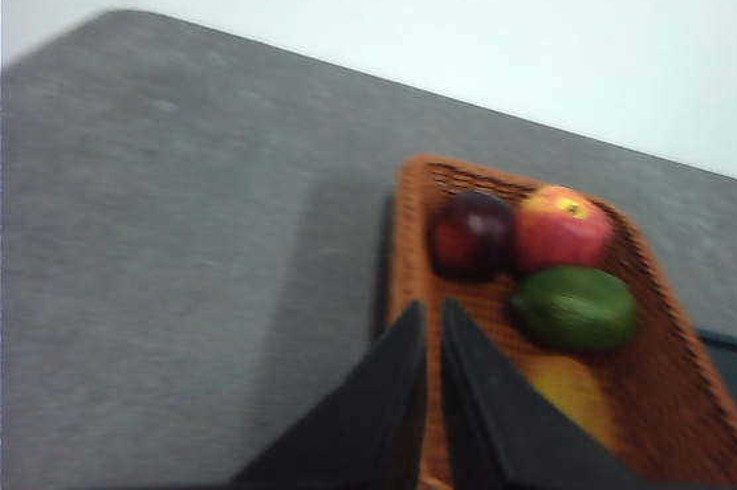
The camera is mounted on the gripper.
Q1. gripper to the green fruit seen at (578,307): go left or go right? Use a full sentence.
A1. The green fruit seen at (578,307) lies to the gripper's right.

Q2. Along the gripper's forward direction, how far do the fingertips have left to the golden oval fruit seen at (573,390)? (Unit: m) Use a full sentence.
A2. The axial distance from the jaws to the golden oval fruit seen at (573,390) is 0.147 m.

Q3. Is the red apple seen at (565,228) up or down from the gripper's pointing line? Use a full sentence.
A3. In the gripper's own frame, the vertical direction toward the red apple seen at (565,228) is down.

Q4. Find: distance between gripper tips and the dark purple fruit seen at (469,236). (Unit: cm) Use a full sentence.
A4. The gap between the jaw tips and the dark purple fruit seen at (469,236) is about 28.4 cm.

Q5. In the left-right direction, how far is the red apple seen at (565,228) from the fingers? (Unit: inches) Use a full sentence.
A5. The TCP must translate sideways to align with the red apple seen at (565,228), by 3.5 in right.

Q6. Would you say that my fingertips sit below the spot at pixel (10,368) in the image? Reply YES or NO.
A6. NO.

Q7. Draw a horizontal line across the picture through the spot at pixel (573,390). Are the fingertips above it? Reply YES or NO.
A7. YES.

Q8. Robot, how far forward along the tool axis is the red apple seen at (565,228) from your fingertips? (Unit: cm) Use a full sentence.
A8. The approach-axis offset between the TCP and the red apple seen at (565,228) is 27.3 cm.

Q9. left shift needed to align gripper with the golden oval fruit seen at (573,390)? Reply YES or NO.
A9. NO.

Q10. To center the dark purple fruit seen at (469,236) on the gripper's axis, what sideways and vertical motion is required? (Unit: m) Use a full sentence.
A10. The sideways and vertical offset from the gripper's axis to the dark purple fruit seen at (469,236) is 0.023 m right and 0.111 m down.

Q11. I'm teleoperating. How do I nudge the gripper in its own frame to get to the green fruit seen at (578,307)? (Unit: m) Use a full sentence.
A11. The hand-frame displacement from the fingertips to the green fruit seen at (578,307) is 0.089 m right, 0.141 m down and 0.219 m forward.

